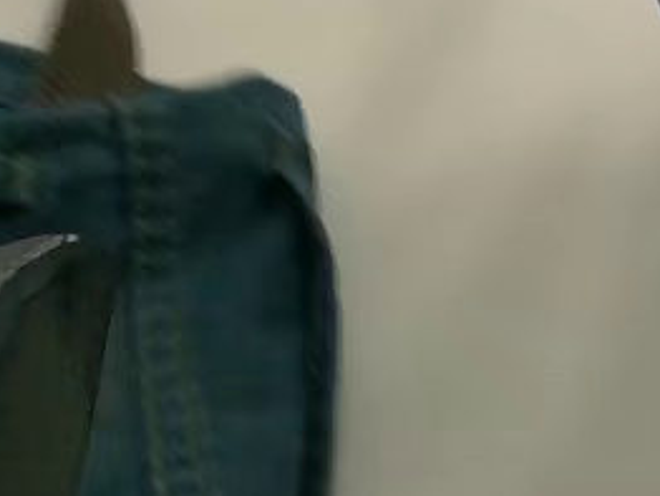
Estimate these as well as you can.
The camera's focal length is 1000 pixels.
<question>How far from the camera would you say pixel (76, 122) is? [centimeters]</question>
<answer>26.8</answer>
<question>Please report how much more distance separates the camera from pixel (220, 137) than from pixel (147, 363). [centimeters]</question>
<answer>4.2</answer>
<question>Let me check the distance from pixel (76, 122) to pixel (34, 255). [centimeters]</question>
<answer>19.0</answer>
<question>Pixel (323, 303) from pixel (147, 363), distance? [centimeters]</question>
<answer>4.8</answer>
